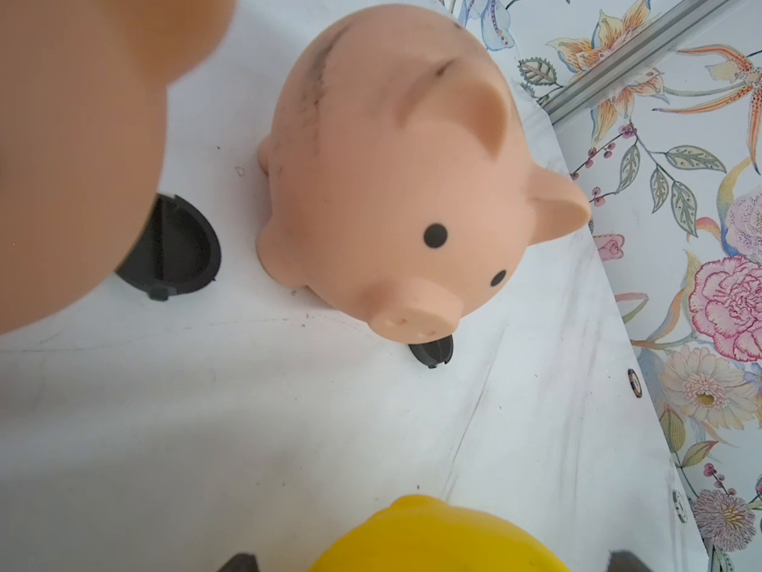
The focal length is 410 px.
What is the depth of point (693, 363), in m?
0.662
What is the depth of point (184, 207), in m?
0.142
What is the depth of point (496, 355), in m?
0.295
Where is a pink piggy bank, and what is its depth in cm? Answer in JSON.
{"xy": [416, 198], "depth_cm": 12.2}
